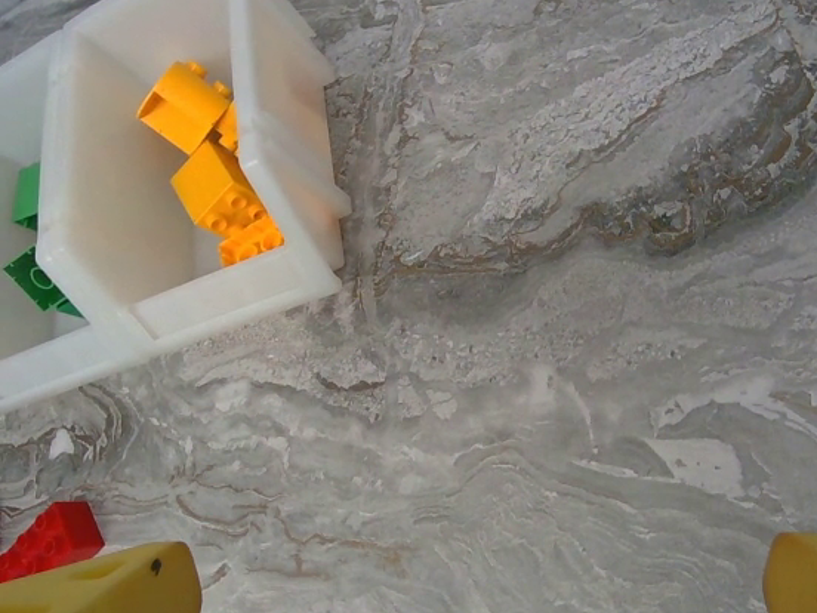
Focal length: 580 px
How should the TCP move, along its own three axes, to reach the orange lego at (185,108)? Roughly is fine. 0.15 m left, 0.06 m up and 0.26 m forward in the gripper frame.
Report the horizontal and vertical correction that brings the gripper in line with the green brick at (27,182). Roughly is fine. 0.29 m left and 0.01 m up, then it's aligned.
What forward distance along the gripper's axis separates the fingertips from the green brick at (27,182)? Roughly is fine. 0.31 m.
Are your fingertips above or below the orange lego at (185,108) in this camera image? The fingertips appear below the orange lego at (185,108) in the camera image.
